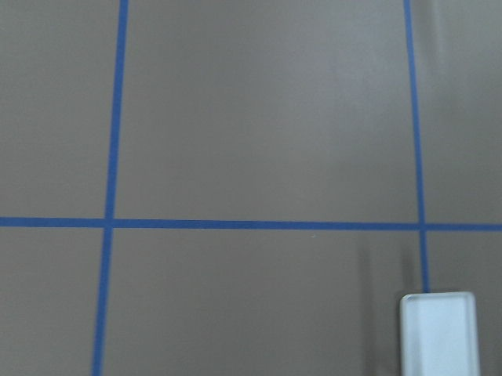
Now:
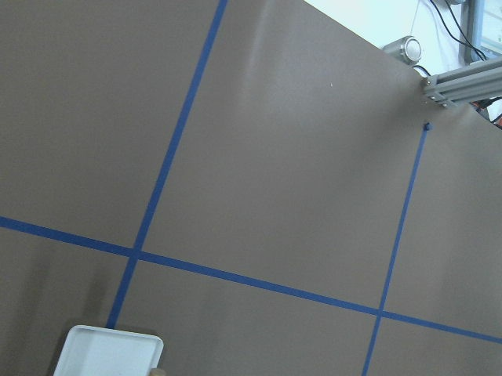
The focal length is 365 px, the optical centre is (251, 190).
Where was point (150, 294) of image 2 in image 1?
[445, 257]
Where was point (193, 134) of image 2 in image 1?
[426, 115]
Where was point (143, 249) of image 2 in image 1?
[426, 221]
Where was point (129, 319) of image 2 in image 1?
[438, 282]
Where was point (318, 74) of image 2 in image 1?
[498, 30]
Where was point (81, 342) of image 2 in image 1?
[412, 308]
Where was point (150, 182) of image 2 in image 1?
[411, 164]
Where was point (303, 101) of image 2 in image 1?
[495, 57]
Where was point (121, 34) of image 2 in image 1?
[350, 57]
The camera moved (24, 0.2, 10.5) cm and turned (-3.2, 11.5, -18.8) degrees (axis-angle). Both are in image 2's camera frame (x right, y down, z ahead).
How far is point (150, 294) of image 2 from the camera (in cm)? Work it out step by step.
Same point in image 1: (445, 257)
Lens distortion: small
Corrected for the turn = (445, 257) rotated by (3.2, -11.5, 18.8) degrees = (333, 275)
Disparity in x = 333 - 150 = 183 px
Pixels from centre = 333 - 251 = 82 px
Depth = (focal length * move right - pixels from centre * move ahead) / disparity = (365 * 24 - 82 * 10.5) / 183 = (8760 - 861) / 183 = 7899 / 183 = 43.2 cm
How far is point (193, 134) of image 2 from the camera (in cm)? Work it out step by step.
Same point in image 1: (426, 115)
Lens distortion: small
Corrected for the turn = (426, 115) rotated by (3.2, -11.5, 18.8) degrees = (362, 146)
Disparity in x = 362 - 193 = 169 px
Pixels from centre = 362 - 251 = 111 px
Depth = (focal length * move right - pixels from centre * move ahead) / disparity = (365 * 24 - 111 * 10.5) / 169 = (8760 - 1165.5) / 169 = 7594.5 / 169 = 44.9 cm
